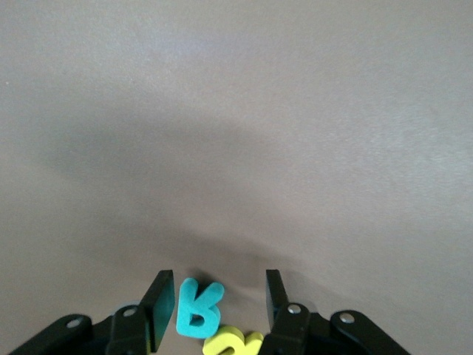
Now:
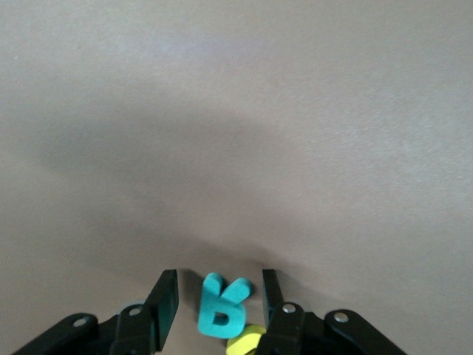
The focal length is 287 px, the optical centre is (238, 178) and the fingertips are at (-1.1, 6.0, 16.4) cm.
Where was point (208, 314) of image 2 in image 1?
[185, 316]
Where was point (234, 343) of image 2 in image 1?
[209, 343]
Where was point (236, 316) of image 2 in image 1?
[211, 317]
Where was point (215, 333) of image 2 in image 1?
[192, 333]
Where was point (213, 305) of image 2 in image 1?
[190, 308]
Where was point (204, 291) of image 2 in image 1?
[181, 294]
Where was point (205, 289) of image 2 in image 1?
[182, 293]
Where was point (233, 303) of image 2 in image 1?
[207, 305]
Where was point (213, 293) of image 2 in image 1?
[189, 297]
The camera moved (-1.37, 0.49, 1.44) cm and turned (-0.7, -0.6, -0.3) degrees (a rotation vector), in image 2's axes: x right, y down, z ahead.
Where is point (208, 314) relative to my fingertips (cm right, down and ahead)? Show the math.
Same point in image 1: (185, 316)
Lens distortion: small
Without the rotation = (185, 316) rotated by (0.7, 0.6, 0.3) degrees = (188, 311)
Parallax in x = 188 − 208 = -20 px
Pixels from centre = 188 − 238 = -50 px
Depth = (focal length × move right − pixels from centre × move ahead) / parallax = (287 × (-1.37) − (-50) × 1.44) / (-20) = (-393.19 − (-72)) / (-20) = -321.19 / (-20) = 16.1 cm
Right of the camera = (x − centre x) × depth / focal length = (208 − 238) × 16.1 / 287 = -1.7 cm
Down from the camera = (y − centre y) × depth / focal length = (314 − 178) × 16.1 / 287 = 7.6 cm
From the fingertips = (right, down, depth) − fingertips = (-1.7, 7.6, 16.1) − (-1.1, 6.0, 16.4) = (-0.6, 1.6, -0.3) cm
Would the fingertips close on that exact spot? maybe
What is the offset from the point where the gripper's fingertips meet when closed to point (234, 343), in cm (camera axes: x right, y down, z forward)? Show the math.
Same point in image 1: (209, 343)
Lens distortion: small
Without the rotation = (209, 343) rotated by (0.7, 0.6, 0.3) degrees = (211, 338)
Parallax in x = 211 − 234 = -23 px
Pixels from centre = 211 − 238 = -27 px
Depth = (focal length × move right − pixels from centre × move ahead) / parallax = (287 × (-1.37) − (-27) × 1.44) / (-23) = (-393.19 − (-38.88)) / (-23) = -354.31 / (-23) = 15.4 cm
Right of the camera = (x − centre x) × depth / focal length = (234 − 238) × 15.4 / 287 = -0.2 cm
Down from the camera = (y − centre y) × depth / focal length = (343 − 178) × 15.4 / 287 = 8.9 cm
From the fingertips = (right, down, depth) − fingertips = (-0.2, 8.9, 15.4) − (-1.1, 6.0, 16.4) = (0.9, 2.9, -1.0) cm
Would the fingertips close on that exact spot? no
